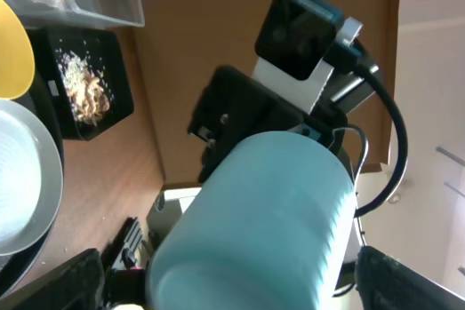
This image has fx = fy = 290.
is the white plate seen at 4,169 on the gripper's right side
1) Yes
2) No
2)
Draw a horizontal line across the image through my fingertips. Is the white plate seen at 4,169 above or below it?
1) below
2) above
2)
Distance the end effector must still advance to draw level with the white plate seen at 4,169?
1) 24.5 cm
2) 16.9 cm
1)
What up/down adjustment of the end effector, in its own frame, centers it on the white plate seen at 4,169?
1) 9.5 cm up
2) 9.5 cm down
2)
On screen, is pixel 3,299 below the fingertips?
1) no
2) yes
2)
